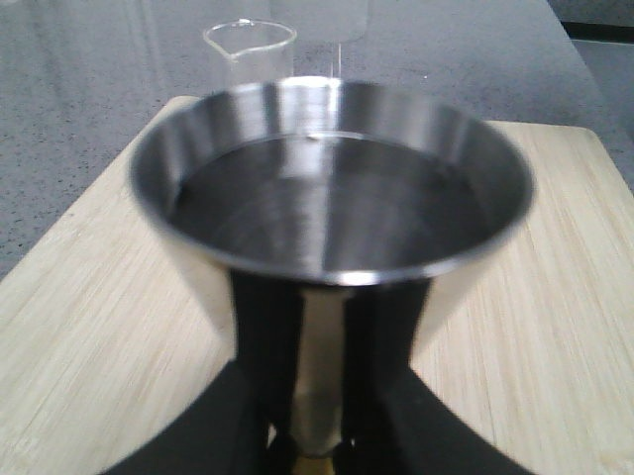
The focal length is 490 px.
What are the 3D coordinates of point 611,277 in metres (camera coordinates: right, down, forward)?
(0.123, 0.025, 0.207)

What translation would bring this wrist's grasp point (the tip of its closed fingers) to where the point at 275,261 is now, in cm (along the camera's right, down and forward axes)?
(-0.7, -2.5, -2.9)

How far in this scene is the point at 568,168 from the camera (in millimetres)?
275

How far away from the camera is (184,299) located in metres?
0.195

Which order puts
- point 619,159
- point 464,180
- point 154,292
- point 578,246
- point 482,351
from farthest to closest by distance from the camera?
point 619,159, point 578,246, point 154,292, point 482,351, point 464,180

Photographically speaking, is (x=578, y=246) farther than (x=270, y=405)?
Yes

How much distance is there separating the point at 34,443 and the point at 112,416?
0.022 m

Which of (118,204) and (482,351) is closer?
(482,351)

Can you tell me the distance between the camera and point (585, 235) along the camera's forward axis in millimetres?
229

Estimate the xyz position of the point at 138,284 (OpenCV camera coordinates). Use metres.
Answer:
(-0.074, 0.027, 0.201)

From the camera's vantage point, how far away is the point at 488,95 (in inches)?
15.66

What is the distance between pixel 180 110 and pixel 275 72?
201 millimetres

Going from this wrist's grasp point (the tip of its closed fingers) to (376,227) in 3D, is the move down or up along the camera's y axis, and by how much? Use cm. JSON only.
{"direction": "up", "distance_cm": 3.1}

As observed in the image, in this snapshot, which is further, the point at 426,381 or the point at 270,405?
the point at 426,381

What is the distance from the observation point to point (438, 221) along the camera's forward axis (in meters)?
0.078

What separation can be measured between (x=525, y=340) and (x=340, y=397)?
0.140 m

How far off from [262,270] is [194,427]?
0.120 ft

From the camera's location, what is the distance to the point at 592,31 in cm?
68.9

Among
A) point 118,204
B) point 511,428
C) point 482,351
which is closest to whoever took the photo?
point 511,428

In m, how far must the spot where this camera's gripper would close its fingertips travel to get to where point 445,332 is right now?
0.084

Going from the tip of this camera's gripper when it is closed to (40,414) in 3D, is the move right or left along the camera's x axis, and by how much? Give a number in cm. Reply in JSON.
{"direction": "left", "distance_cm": 8.7}

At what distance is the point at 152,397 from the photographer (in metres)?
0.161

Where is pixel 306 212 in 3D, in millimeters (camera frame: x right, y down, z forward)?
(-2, -1, 89)

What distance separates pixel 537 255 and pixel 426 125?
0.536ft

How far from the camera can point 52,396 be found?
0.160m

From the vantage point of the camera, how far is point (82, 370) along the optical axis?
0.168 m

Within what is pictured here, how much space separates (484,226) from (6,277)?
0.203 metres
